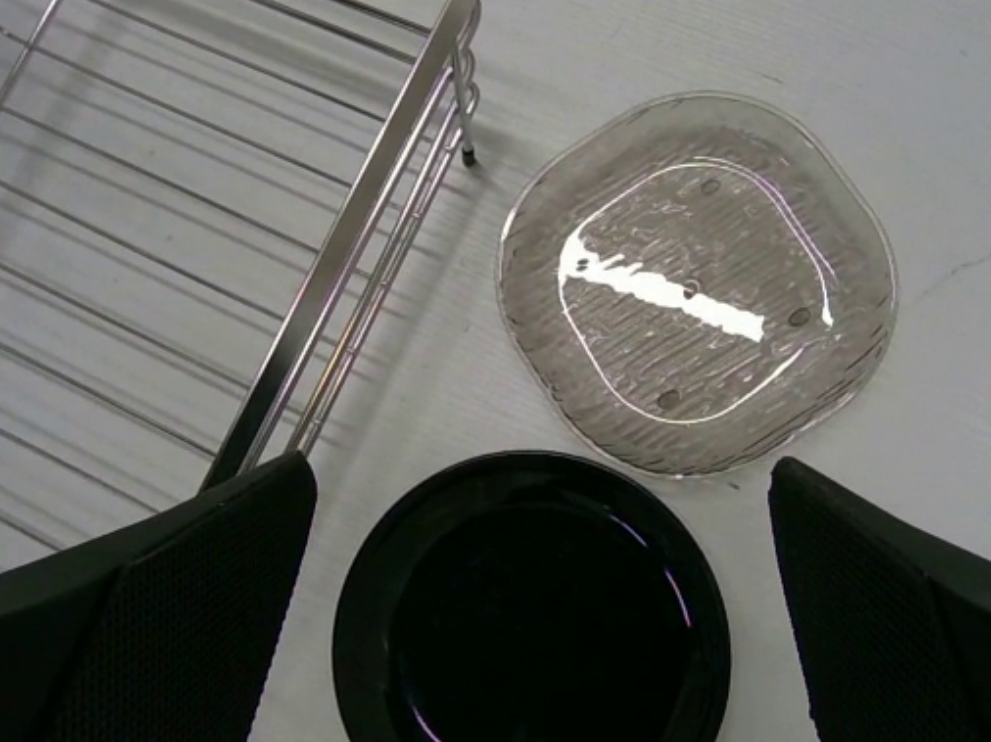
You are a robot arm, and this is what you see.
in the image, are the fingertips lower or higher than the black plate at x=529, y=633 higher
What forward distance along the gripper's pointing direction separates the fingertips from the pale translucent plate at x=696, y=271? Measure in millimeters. 157 mm
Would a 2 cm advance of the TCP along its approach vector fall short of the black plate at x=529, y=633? yes
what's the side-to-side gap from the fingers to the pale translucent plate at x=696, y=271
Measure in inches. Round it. right: 2 in
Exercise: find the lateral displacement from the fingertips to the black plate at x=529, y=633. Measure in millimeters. left: 10 mm
